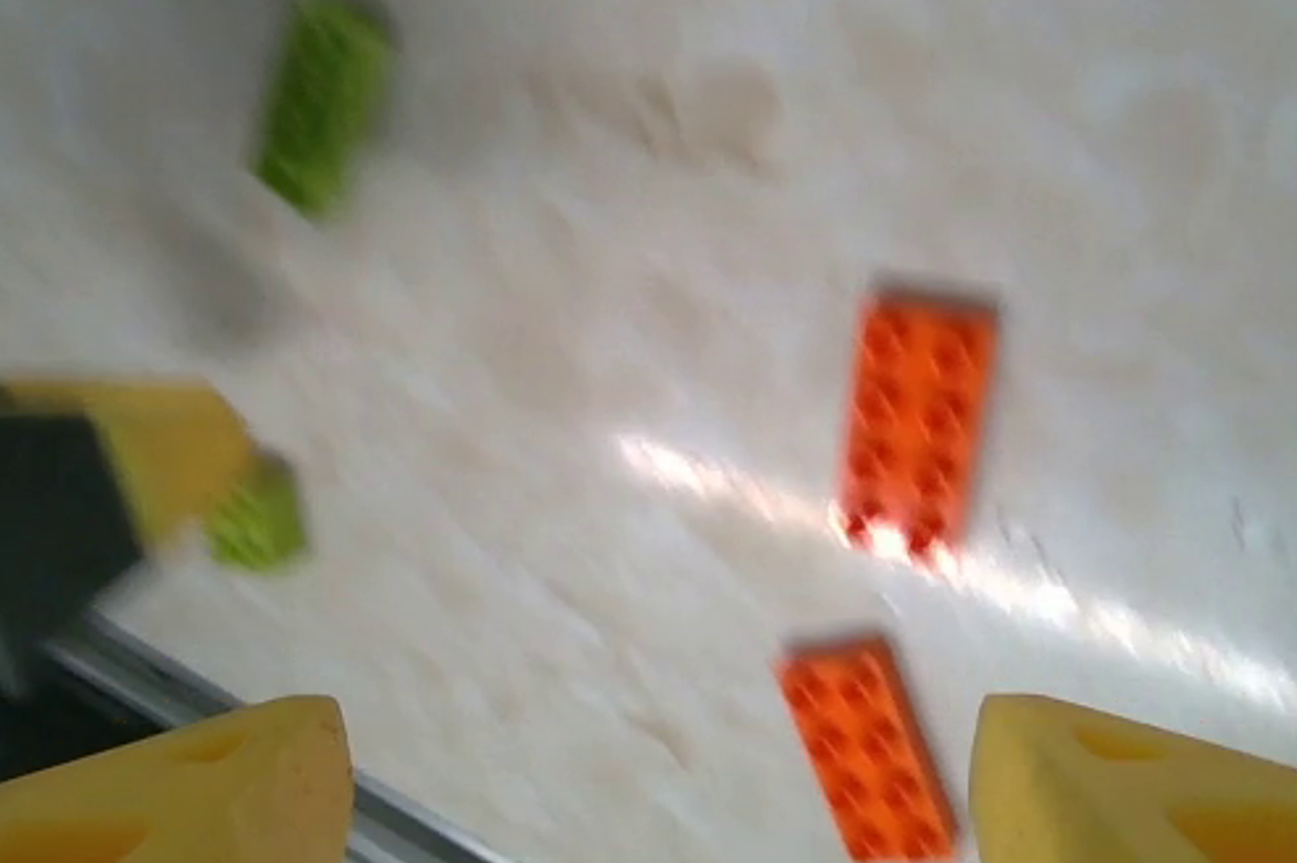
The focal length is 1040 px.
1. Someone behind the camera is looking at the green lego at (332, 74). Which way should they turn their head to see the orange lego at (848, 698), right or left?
right
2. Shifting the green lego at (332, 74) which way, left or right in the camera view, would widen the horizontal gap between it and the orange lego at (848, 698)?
left
